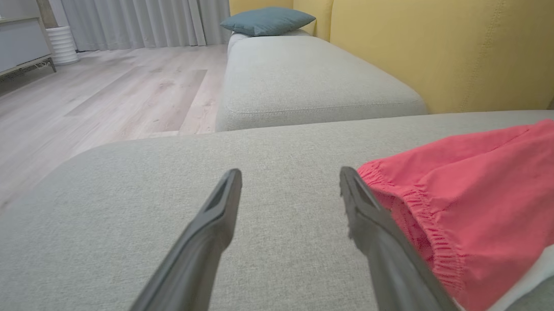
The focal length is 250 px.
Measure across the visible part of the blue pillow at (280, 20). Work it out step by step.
Real size ≈ 65.1 cm
Edges: (220, 23), (315, 19)
Size in the image = sqrt((315 - 220)^2 + (23 - 19)^2) = 95 px
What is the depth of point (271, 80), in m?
0.69
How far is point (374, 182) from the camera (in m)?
0.22
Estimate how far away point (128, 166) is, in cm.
33.6
